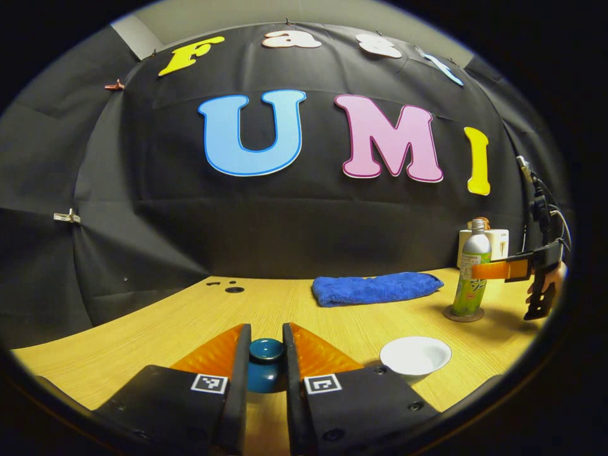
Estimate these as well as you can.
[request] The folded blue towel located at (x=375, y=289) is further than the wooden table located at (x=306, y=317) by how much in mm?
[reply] ~98 millimeters
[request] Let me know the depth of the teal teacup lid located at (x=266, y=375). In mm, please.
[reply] ~86 millimeters
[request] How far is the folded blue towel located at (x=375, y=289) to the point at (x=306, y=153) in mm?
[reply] ~461 millimeters
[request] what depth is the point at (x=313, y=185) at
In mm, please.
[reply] ~581 millimeters
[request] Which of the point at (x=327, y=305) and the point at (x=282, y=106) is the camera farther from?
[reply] the point at (x=282, y=106)
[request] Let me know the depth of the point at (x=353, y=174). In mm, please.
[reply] ~578 millimeters
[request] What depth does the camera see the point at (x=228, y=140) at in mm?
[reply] ~532 millimeters
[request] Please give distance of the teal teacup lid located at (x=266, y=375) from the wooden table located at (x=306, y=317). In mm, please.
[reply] ~306 millimeters
